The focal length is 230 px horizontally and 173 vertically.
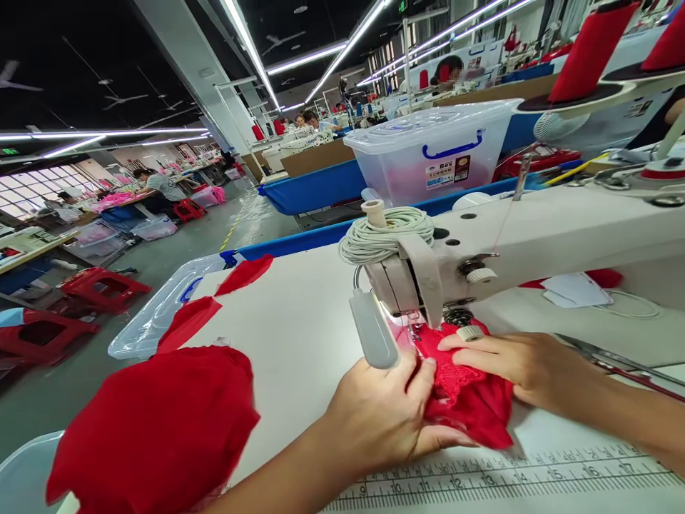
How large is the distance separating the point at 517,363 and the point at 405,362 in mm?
100

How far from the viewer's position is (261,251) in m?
0.728

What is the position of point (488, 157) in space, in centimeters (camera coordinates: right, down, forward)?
(45.3, -41.7, 74.2)

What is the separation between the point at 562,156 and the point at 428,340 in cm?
207.4

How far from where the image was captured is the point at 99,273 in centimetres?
206.4

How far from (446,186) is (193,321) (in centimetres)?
89.6

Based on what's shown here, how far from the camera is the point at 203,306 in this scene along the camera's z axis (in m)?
0.496

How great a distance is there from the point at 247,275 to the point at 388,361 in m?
0.478

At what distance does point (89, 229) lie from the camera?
459.5 centimetres

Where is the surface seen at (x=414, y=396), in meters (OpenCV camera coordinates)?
(0.068, 0.178, 0.227)

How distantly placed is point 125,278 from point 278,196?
2380mm

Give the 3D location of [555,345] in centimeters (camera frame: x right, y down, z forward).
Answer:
(19.4, 10.7, 22.5)

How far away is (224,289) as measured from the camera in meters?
0.532

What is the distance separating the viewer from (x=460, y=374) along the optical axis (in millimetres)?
238

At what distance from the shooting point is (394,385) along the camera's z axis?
227 millimetres

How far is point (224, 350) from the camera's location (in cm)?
34.3

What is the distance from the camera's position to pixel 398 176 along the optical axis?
748 millimetres
